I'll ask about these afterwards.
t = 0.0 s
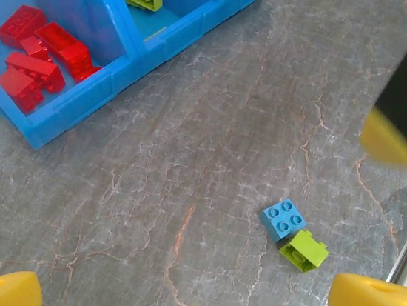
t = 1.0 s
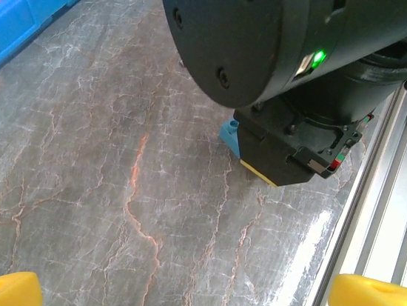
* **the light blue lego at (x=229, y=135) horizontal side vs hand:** Right.
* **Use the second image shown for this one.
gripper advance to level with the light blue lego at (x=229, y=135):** 0.187 metres.
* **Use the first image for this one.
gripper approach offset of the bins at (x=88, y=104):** 0.256 metres.
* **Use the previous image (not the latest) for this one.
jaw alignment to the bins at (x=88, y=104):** Left 0.107 metres, up 0.006 metres.
